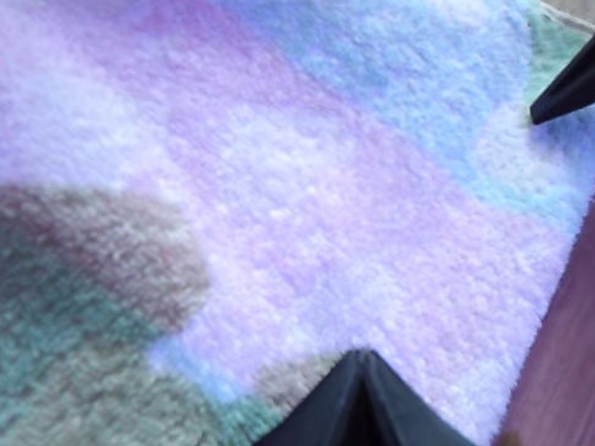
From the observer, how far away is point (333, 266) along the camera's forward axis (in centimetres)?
13.4

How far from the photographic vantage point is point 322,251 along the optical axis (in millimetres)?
134

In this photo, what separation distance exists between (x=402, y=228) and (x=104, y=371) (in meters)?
0.077

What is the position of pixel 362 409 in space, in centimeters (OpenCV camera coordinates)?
(1.4, 3.9, 11.5)

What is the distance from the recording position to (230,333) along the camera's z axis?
123 millimetres

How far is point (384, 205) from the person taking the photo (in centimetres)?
14.3

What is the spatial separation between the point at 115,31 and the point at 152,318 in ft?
0.222

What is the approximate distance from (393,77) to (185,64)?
54 mm

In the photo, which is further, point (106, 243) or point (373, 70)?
point (373, 70)

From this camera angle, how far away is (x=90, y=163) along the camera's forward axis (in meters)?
0.125

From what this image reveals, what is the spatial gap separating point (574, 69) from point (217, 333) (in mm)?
120

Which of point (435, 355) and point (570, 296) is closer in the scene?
point (435, 355)

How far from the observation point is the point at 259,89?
0.142 meters

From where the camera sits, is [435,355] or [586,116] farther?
[586,116]

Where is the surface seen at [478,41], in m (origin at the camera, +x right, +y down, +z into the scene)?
(0.053, -0.053, 0.162)

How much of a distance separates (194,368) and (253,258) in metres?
0.028

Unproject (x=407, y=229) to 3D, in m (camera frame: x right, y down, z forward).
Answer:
(0.028, 0.002, 0.142)

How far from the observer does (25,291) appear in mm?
114

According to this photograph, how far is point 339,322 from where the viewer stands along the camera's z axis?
0.427 feet

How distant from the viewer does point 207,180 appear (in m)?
0.132

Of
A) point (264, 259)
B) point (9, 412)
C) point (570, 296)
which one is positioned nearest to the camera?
point (9, 412)

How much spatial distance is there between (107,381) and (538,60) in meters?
0.150

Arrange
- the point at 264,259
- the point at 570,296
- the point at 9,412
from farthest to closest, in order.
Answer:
the point at 570,296, the point at 264,259, the point at 9,412
